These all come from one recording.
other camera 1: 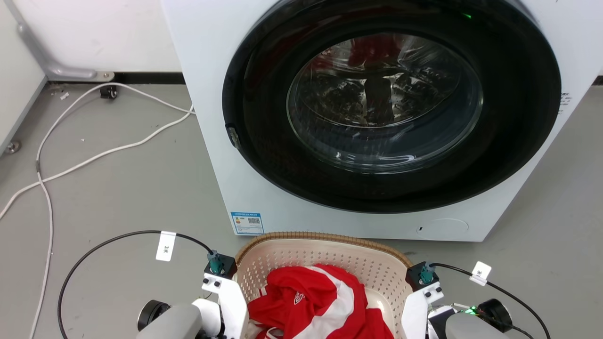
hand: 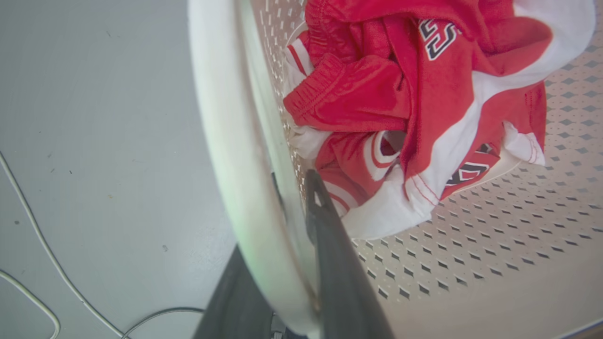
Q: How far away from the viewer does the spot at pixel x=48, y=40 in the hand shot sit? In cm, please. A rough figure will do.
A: 35 cm, roughly.
